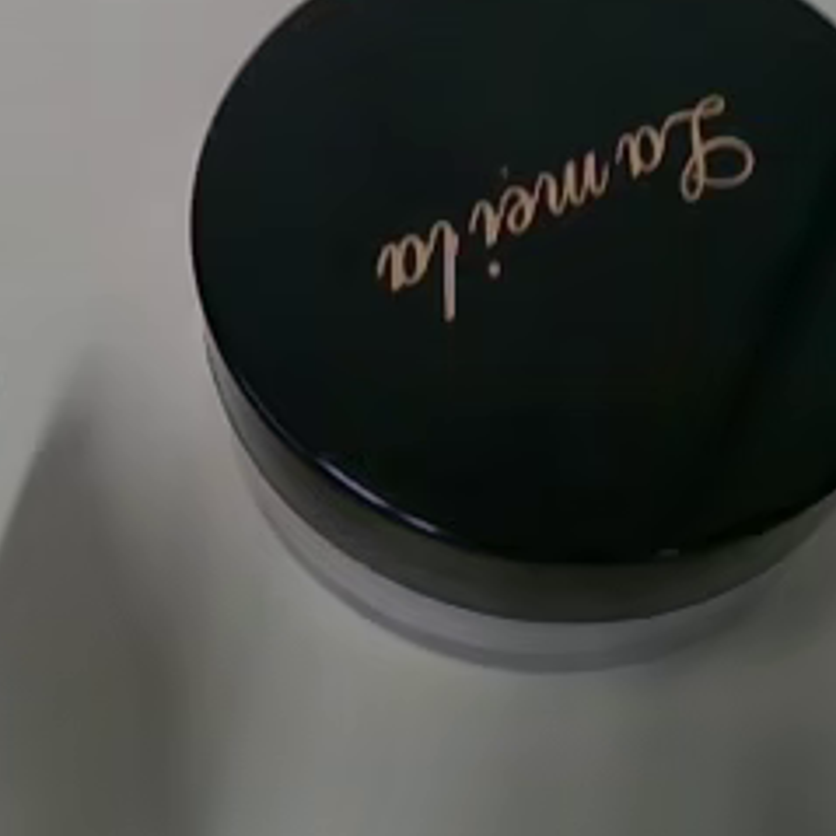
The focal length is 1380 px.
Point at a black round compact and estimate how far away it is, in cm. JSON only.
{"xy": [575, 250], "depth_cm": 8.5}
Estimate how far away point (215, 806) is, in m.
0.099
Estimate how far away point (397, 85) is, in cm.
9.1
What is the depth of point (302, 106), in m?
0.091
